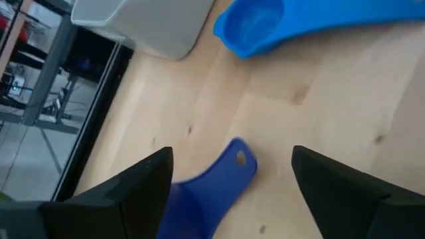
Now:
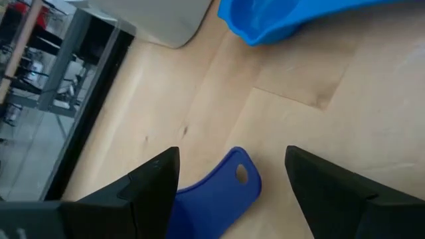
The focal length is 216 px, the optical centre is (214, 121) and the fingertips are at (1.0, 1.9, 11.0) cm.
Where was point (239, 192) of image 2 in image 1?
[239, 174]
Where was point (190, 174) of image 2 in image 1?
[196, 166]
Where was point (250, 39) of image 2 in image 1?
[242, 52]
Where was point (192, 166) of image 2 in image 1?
[198, 158]
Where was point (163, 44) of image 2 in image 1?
[163, 57]
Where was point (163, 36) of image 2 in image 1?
[163, 50]
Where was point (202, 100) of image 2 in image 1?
[202, 104]
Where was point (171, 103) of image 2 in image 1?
[175, 108]
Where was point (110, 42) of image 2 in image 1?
[112, 56]
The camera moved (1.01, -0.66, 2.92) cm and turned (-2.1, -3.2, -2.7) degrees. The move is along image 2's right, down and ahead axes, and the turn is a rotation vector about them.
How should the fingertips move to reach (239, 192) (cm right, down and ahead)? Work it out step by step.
In image 1: (239, 174)
Lens distortion: small
With the camera's turn undone = (239, 174) rotated by (2.1, 3.2, 2.7) degrees = (249, 167)
Shift in y = 167 - 192 = -25 px
Pixels from centre = 167 - 121 = 46 px
Depth = (focal length × move down - pixels from centre × move ahead) / shift = (216 × (-0.66) - 46 × 2.92) / (-25) = (-142.56 - 134.32) / (-25) = -276.88 / (-25) = 11.1 cm
Right of the camera = (x - centre x) × depth / focal length = (239 - 214) × 11.1 / 216 = 1.3 cm
Down from the camera = (y - centre y) × depth / focal length = (192 - 121) × 11.1 / 216 = 3.6 cm
From the fingertips = (right, down, depth) - fingertips = (1.3, 3.6, 11.1) - (1.0, 1.9, 11.0) = (0.3, 1.7, 0.1) cm
If I closed now, would that point be between the fingertips? maybe
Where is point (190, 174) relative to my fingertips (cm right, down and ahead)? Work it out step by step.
In image 1: (196, 166)
Lens distortion: small
With the camera's turn undone = (196, 166) rotated by (2.1, 3.2, 2.7) degrees = (206, 157)
Shift in y = 157 - 174 = -17 px
Pixels from centre = 157 - 121 = 36 px
Depth = (focal length × move down - pixels from centre × move ahead) / shift = (216 × (-0.66) - 36 × 2.92) / (-17) = (-142.56 - 105.12) / (-17) = -247.68 / (-17) = 14.6 cm
Right of the camera = (x - centre x) × depth / focal length = (190 - 214) × 14.6 / 216 = -1.6 cm
Down from the camera = (y - centre y) × depth / focal length = (174 - 121) × 14.6 / 216 = 3.6 cm
From the fingertips = (right, down, depth) - fingertips = (-1.6, 3.6, 14.6) - (1.0, 1.9, 11.0) = (-2.6, 1.7, 3.6) cm
If I closed now, would that point be between the fingertips? no
